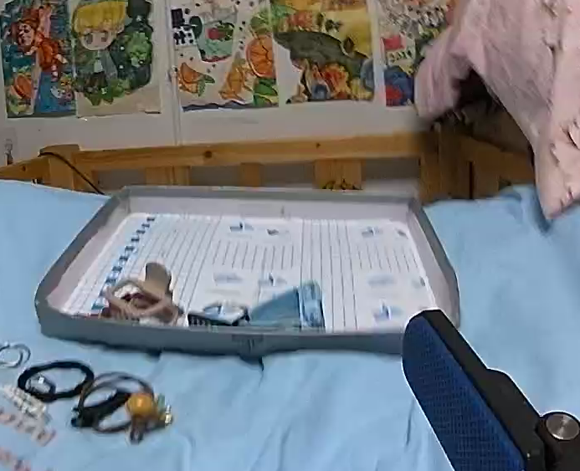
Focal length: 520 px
camera depth of the spot at pixel [332, 94]:
4 ft.
point-to-point distance the spot at pixel [345, 25]–the spot at pixel [40, 408]:
4 ft.
closest to lens, the spot at pixel [351, 23] or the spot at pixel [279, 227]:
The spot at pixel [279, 227].
direct distance the spot at pixel [351, 23]–the spot at pixel [279, 227]:
3 ft.
the spot at pixel [345, 25] camera depth:
4 ft.
camera depth of the spot at pixel [40, 408]:
1 ft.
viewer distance to the spot at pixel [65, 42]:
4 ft.
